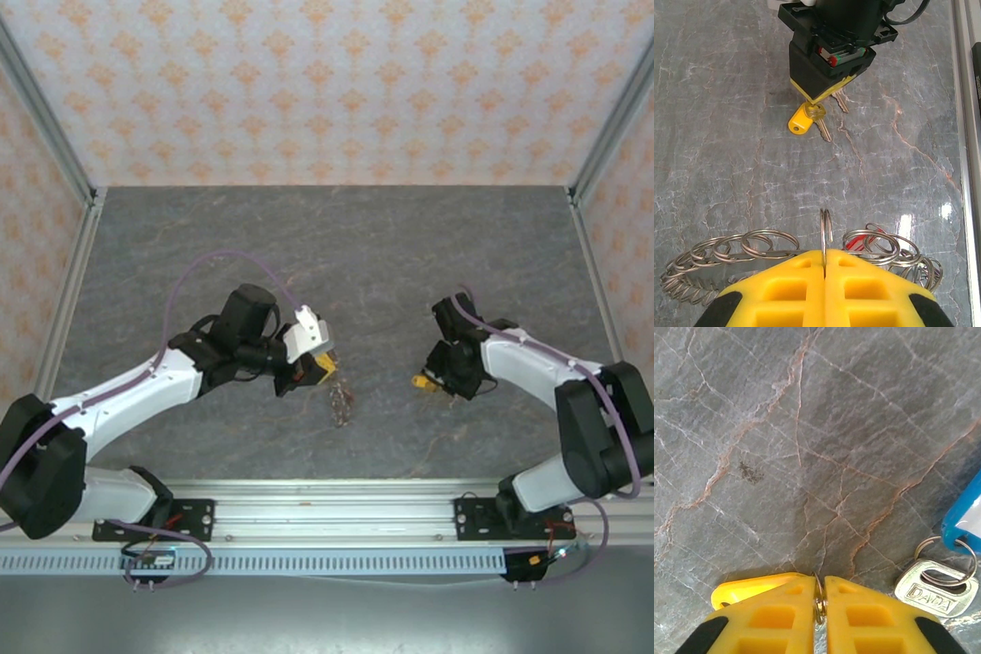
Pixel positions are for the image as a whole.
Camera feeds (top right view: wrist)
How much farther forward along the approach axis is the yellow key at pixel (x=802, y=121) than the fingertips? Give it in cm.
20.8 centimetres
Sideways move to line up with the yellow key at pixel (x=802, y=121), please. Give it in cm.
2.4 centimetres left
